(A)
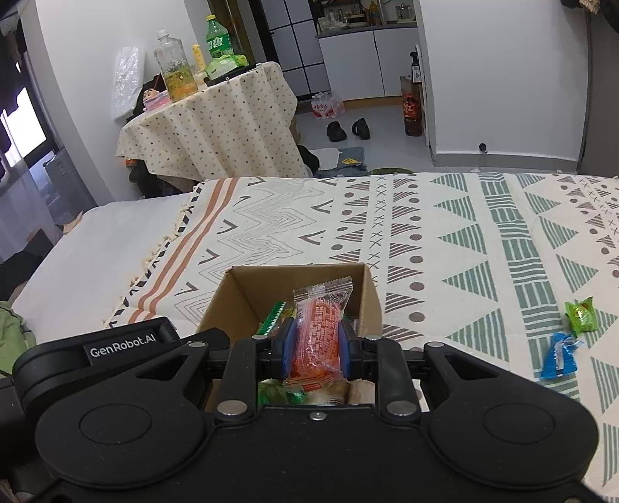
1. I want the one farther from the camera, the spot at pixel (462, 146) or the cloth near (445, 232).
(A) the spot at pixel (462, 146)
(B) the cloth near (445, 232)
(A) the spot at pixel (462, 146)
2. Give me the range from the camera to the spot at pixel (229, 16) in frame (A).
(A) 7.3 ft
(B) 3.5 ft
(A) 7.3 ft
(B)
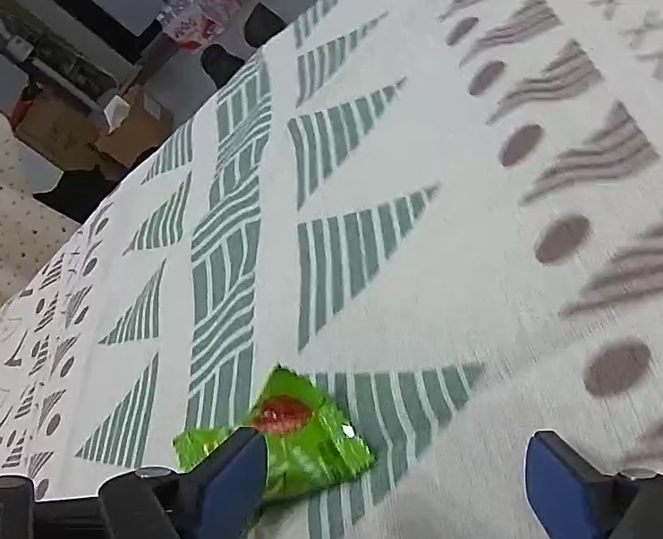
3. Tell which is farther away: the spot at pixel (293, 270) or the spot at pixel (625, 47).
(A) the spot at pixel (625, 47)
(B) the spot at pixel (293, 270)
(B) the spot at pixel (293, 270)
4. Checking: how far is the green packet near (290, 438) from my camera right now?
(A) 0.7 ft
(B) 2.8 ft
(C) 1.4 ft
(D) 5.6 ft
(A) 0.7 ft
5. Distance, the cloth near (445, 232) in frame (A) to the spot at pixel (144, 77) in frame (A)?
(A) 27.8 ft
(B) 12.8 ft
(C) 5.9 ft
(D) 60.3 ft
(C) 5.9 ft
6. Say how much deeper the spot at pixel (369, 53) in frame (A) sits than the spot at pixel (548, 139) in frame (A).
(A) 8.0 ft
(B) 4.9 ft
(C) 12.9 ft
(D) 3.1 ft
(D) 3.1 ft
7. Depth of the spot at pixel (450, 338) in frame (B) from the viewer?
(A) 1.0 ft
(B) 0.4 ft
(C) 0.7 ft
(C) 0.7 ft
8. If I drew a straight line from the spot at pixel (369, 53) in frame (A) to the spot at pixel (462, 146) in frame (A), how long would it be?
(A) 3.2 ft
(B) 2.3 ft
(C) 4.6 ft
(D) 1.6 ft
(C) 4.6 ft
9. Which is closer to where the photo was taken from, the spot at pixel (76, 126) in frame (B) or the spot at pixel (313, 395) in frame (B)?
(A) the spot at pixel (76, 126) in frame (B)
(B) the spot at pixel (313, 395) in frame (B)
(B) the spot at pixel (313, 395) in frame (B)
